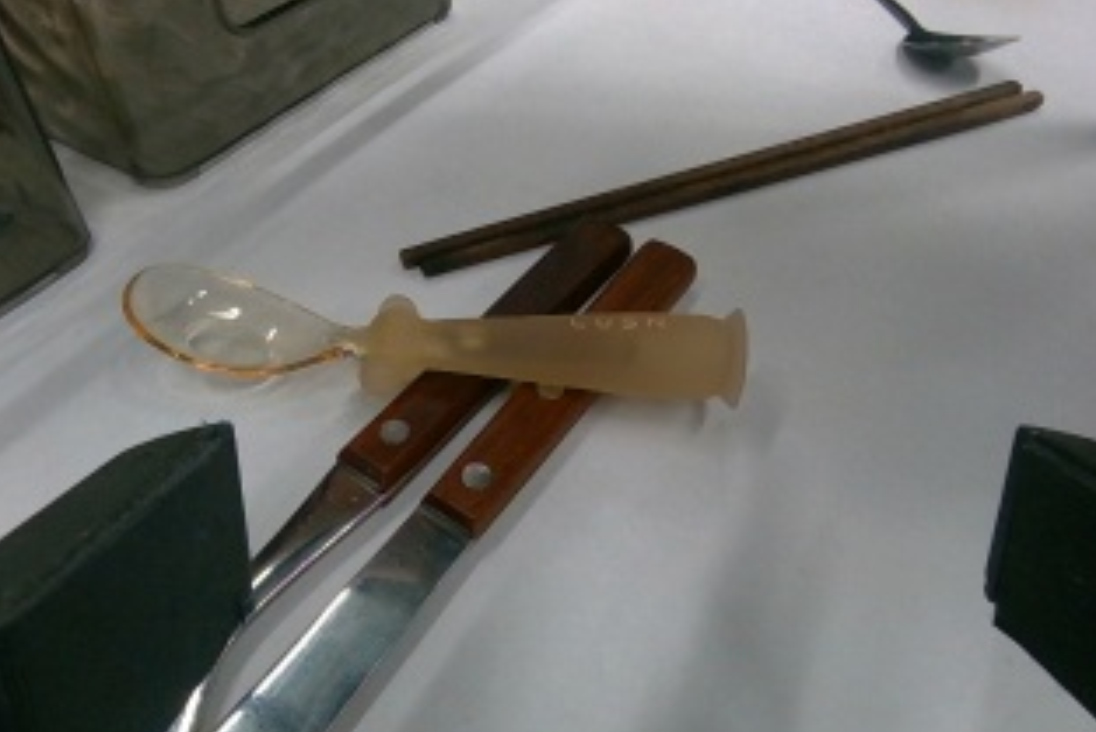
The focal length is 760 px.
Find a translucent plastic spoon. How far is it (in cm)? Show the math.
Position in the image: (211, 320)
Edge pixels: (129, 316), (743, 367)
Span in the image = sqrt((743 - 129)^2 + (367 - 316)^2) = 616 px
Real span ≈ 12.5 cm
Depth = focal length * real span / span in the image = 760 * 12.5 / 616 = 15.4 cm
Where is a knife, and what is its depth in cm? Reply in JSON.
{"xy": [306, 705], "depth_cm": 12.6}
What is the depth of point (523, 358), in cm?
15.7
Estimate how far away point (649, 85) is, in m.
0.27
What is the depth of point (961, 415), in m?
0.18
